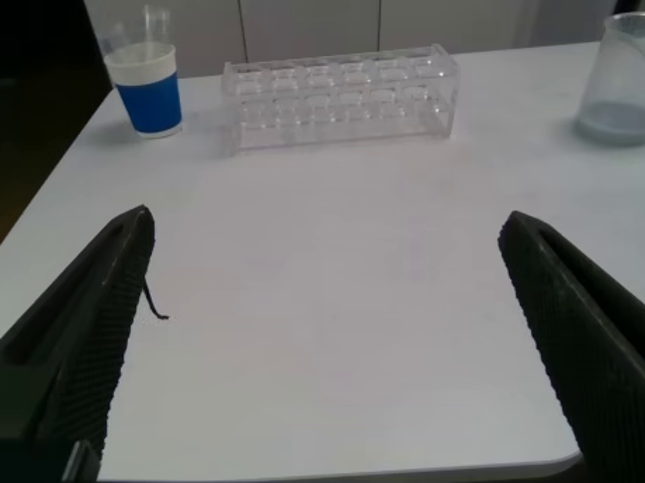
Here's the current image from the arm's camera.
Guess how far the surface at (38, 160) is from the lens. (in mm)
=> 1979 millimetres
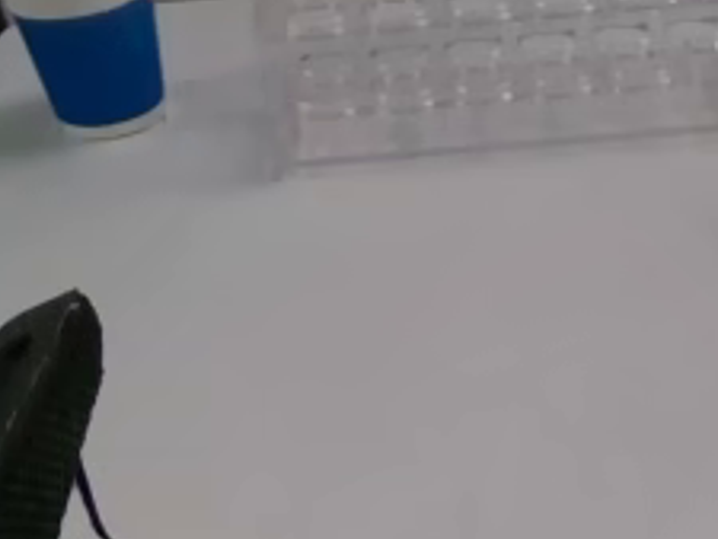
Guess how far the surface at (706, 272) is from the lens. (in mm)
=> 403 millimetres
